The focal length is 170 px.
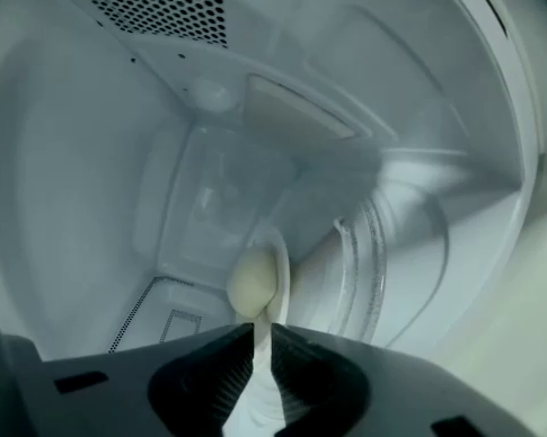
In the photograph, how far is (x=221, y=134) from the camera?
23.5 cm

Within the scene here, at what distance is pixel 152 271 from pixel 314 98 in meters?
0.339

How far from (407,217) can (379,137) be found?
0.152 ft

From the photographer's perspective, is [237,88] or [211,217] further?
[211,217]

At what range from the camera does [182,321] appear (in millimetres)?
232

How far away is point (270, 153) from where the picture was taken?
0.256 metres

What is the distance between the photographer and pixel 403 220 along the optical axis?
86mm

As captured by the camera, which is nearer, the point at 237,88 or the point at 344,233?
the point at 237,88

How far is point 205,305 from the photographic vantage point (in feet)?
0.905

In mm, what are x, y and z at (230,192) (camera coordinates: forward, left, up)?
(273, 69, 44)

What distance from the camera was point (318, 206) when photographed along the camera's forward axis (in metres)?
0.165

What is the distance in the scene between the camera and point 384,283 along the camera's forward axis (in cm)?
8.0

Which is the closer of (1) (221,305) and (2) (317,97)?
(2) (317,97)

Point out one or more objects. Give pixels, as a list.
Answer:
- white plate (249, 409)
- pale round food (253, 278)

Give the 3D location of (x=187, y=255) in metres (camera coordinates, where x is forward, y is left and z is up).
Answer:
(0.287, 0.158, -0.065)

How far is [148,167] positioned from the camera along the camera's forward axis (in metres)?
0.181

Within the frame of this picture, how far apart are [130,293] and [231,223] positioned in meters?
0.200

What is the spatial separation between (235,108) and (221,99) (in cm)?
1.6
